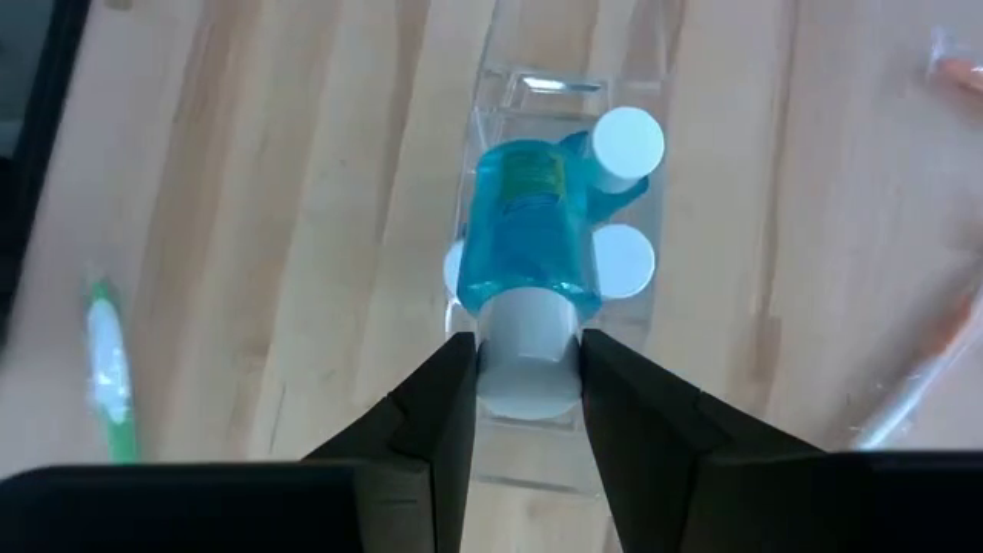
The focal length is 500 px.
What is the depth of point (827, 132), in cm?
24.3
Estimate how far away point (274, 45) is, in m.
0.264
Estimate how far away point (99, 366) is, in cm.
24.5
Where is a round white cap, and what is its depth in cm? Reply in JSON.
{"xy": [622, 246], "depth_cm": 15.2}
